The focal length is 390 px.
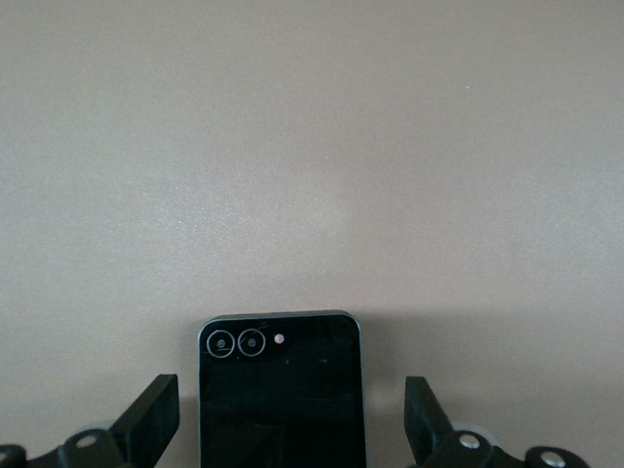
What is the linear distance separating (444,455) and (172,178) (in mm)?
162

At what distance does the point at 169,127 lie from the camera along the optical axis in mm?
192

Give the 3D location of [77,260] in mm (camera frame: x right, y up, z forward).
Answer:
(-111, -13, 183)

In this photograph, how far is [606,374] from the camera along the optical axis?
0.632 ft

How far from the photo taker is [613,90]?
21.0cm

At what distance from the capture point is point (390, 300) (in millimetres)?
190

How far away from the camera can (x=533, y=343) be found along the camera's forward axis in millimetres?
192

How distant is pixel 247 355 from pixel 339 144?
11.1cm

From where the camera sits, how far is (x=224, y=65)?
197 mm

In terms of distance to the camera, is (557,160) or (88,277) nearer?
(88,277)

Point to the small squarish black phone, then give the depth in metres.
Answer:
[283,393], 0.158 metres

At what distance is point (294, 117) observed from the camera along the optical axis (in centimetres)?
19.7

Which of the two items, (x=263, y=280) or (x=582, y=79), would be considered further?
(x=582, y=79)

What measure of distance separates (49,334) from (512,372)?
22.5 centimetres

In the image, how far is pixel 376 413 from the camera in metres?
0.18

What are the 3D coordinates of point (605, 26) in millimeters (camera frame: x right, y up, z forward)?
(165, 116, 214)

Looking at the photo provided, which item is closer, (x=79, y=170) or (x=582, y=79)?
(x=79, y=170)
